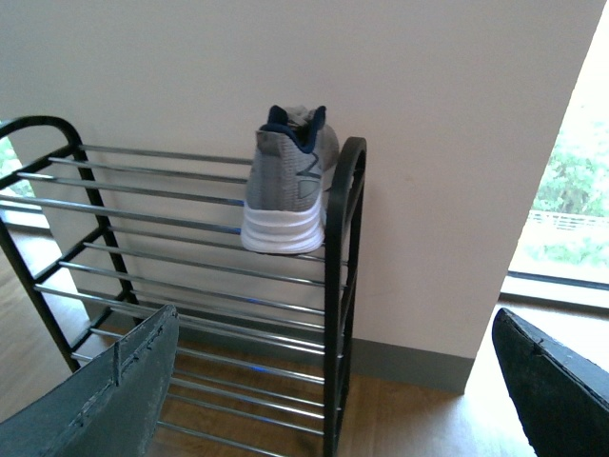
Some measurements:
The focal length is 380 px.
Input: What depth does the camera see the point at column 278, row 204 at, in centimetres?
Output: It's 33.4 centimetres away.
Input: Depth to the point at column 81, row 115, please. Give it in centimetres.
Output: Roughly 61.2 centimetres.
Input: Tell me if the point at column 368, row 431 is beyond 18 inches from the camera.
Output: yep
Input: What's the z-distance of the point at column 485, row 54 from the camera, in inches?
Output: 17.8 inches from the camera.
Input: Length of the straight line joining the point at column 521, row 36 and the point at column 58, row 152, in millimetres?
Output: Around 657 millimetres.
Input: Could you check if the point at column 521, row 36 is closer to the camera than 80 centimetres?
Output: yep
